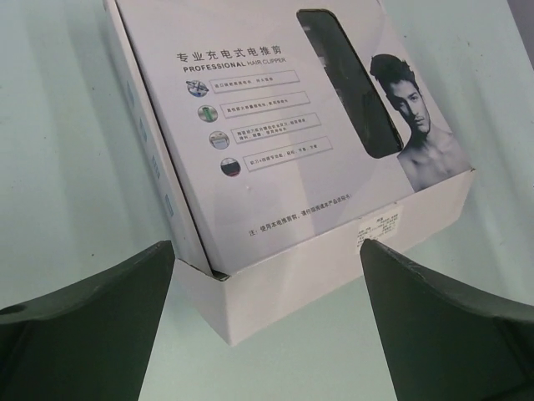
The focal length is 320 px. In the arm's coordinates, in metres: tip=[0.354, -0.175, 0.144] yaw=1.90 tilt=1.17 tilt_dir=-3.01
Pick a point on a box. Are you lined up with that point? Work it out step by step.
Box: pixel (297, 138)
Spot straight below the gripper: (242, 250)
Error right in the image ≈ 0.037 m
Error up in the image ≈ 0.075 m
Image right, in the arm's axes = (cos(yaw), sin(yaw)) = (cos(1.90), sin(1.90)) = (-0.323, 0.946)
Image up, in the arm's axes = (-sin(yaw), cos(yaw)) = (-0.946, -0.323)
Move = error right * image right + error up * image up = 0.037 * (-0.323, 0.946) + 0.075 * (-0.946, -0.323) = (-0.083, 0.011) m
New position = tip + move = (0.354, -0.175) + (-0.083, 0.011) = (0.271, -0.164) m
Length of the move = sqrt((-0.083)^2 + 0.011^2) = 0.084 m
Lined up (within 0.02 m)? 0.084 >= 0.02, so no
